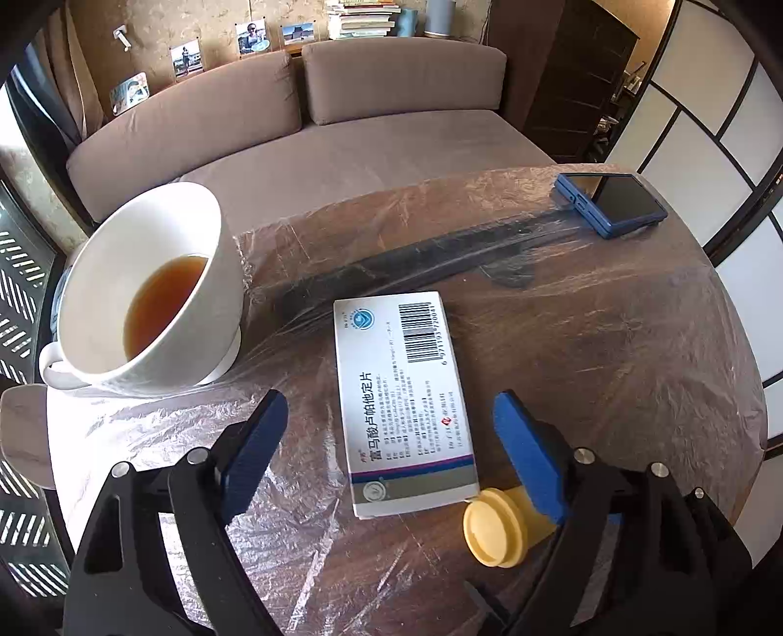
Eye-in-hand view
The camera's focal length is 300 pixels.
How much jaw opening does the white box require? 4.9 centimetres
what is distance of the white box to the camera 10.8 centimetres
